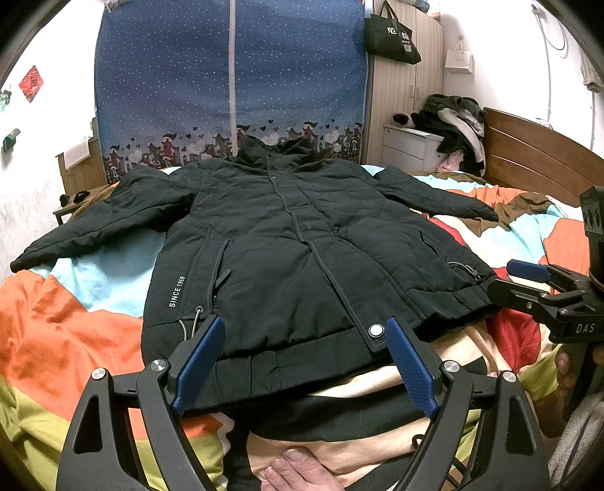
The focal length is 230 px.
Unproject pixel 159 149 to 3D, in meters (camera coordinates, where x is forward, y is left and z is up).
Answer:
(0.913, 0.732, 0.531)

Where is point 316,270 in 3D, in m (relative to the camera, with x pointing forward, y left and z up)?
(0.261, -0.015, -0.018)

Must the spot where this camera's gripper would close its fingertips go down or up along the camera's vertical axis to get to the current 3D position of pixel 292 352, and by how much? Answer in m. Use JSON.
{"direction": "down", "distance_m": 0.046}

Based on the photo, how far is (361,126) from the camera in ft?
4.137

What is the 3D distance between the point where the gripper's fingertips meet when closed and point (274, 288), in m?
0.107

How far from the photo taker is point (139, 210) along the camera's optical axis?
13.25 inches

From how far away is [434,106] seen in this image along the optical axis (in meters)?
1.173

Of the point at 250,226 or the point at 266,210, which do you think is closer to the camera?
the point at 250,226

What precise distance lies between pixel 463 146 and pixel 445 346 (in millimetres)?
1317

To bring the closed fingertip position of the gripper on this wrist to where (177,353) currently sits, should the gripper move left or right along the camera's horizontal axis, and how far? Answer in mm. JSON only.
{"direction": "left", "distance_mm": 50}

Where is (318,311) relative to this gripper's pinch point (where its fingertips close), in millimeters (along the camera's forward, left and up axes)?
(79, -14, -18)

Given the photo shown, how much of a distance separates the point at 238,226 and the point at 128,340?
0.267 meters

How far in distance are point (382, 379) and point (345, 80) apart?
140.2cm

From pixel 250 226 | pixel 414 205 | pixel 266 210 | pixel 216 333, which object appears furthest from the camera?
pixel 414 205

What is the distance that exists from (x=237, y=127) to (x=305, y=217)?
85.8 centimetres

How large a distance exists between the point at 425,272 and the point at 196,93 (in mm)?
1181

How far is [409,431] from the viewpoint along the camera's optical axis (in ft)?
0.464

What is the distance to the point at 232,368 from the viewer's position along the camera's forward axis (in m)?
0.160

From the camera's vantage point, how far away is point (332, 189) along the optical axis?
1.805ft

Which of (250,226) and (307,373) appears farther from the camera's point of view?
(250,226)

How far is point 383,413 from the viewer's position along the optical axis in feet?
0.512

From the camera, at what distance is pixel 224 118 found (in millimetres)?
938

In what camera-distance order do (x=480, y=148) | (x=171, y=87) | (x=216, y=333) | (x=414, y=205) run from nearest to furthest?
(x=216, y=333), (x=414, y=205), (x=171, y=87), (x=480, y=148)

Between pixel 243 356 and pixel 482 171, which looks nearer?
pixel 243 356

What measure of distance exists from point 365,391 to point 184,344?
5.92 inches

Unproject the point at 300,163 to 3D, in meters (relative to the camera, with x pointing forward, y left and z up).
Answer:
(0.636, 0.010, 0.266)

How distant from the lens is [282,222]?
0.410 meters
